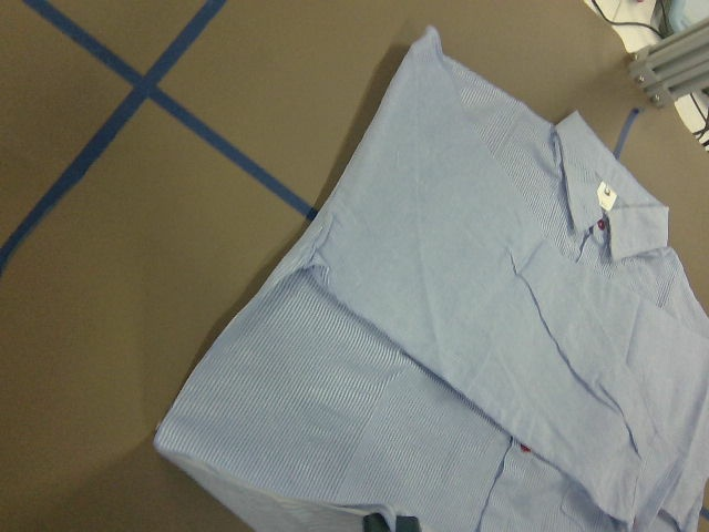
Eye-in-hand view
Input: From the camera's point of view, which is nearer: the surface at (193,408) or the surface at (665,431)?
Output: the surface at (193,408)
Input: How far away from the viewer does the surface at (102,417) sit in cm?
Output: ~30.3 centimeters
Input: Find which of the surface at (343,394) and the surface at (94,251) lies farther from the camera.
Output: the surface at (343,394)
